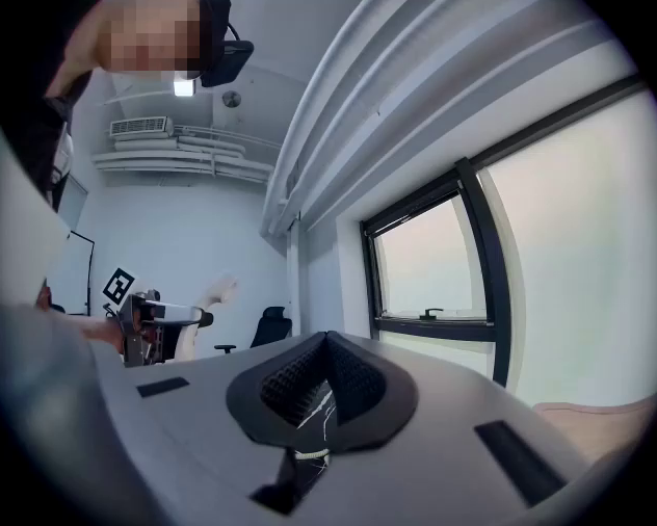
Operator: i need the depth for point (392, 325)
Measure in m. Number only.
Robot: 1.10
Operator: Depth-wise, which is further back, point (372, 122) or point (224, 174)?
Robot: point (224, 174)
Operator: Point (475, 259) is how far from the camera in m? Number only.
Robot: 0.67
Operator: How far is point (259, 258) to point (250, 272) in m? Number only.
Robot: 0.22
